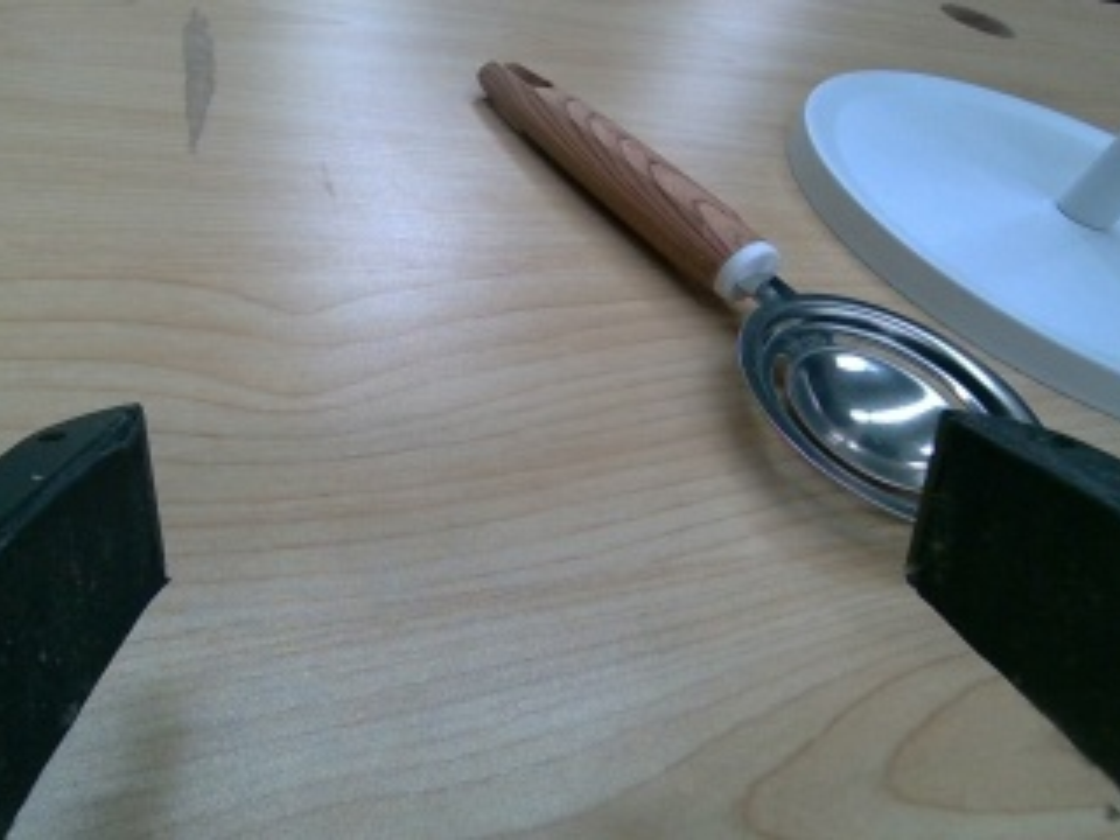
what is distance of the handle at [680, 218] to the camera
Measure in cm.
Approximately 20.0 cm.

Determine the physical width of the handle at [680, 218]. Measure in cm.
Approximately 1.9 cm.

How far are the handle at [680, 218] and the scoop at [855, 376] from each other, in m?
Approximately 0.059 m.

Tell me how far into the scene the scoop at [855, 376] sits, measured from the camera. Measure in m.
Approximately 0.176 m.

